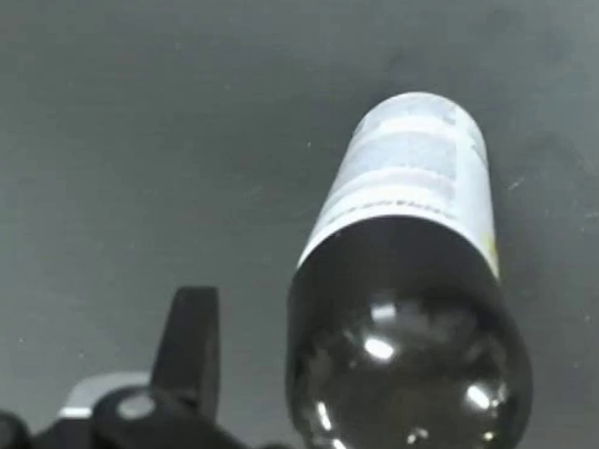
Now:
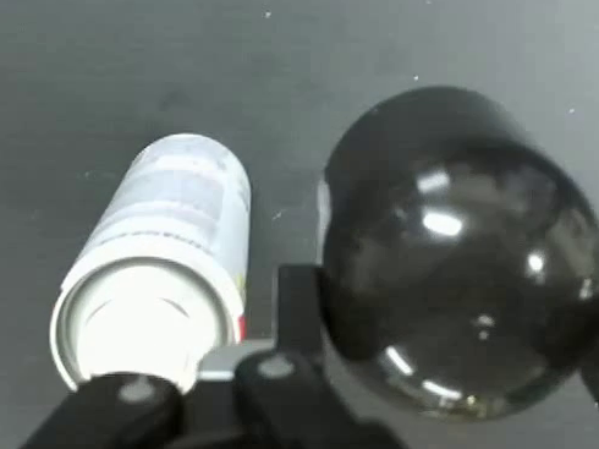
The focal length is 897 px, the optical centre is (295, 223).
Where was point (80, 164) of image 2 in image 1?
[302, 130]
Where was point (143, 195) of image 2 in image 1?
[370, 163]
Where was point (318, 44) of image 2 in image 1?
out of view
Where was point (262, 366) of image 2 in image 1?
on the gripper
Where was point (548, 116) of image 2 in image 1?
out of view
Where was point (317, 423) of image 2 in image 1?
on the gripper
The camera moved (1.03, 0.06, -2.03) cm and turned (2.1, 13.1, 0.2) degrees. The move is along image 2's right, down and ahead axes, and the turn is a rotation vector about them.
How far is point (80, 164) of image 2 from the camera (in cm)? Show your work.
Same point in image 1: (302, 130)
Lens distortion: small
Without the rotation = (302, 130) rotated by (-2.1, -13.1, -0.2) degrees = (94, 162)
Parallax in x = 94 − 80 = 14 px
Pixels from centre = 94 − 295 = -201 px
Depth = (focal length × move right − pixels from centre × move ahead) ÷ parallax = (897 × 1.03 − (-201) × (-2.03)) ÷ 14 = (923.91 − 408.03) ÷ 14 = 515.88 ÷ 14 = 36.8 cm
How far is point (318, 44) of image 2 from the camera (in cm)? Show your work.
Same point in image 1: out of view, so can't triangulate
Estimated depth ≈ 36.2 cm
